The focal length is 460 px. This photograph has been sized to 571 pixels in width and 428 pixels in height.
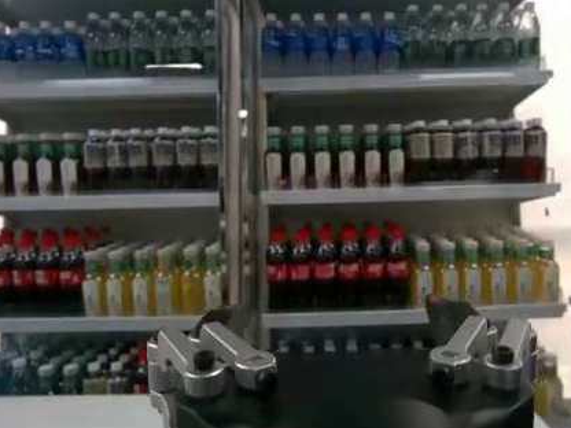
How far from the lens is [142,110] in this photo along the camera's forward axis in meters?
1.61

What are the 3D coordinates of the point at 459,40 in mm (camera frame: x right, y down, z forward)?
(519, -519, 1312)

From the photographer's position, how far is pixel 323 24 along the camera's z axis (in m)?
1.38

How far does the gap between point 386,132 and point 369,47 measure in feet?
0.86

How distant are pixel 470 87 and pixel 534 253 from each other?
53.0cm

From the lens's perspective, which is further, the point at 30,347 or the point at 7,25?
the point at 7,25

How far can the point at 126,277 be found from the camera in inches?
54.60

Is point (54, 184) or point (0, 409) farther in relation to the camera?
point (54, 184)

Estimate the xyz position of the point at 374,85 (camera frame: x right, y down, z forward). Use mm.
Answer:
(266, -382, 1337)

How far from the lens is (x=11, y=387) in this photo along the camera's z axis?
1406 millimetres

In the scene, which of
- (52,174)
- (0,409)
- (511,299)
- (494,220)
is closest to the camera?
(0,409)

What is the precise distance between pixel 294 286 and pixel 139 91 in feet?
2.40

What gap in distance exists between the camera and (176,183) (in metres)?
1.41

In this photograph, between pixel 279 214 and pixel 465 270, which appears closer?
pixel 465 270

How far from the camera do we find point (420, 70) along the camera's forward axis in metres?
1.34

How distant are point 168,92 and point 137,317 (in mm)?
660

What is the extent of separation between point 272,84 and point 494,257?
2.709 ft

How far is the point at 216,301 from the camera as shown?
1.35m

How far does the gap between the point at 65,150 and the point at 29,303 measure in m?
0.47

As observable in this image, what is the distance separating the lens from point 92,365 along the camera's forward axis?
4.557 feet

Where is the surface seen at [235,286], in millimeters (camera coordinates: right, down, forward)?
(-131, 193, 1239)

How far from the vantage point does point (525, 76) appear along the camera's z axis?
1.28m

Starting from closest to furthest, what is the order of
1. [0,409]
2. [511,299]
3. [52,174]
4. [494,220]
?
[0,409]
[511,299]
[52,174]
[494,220]
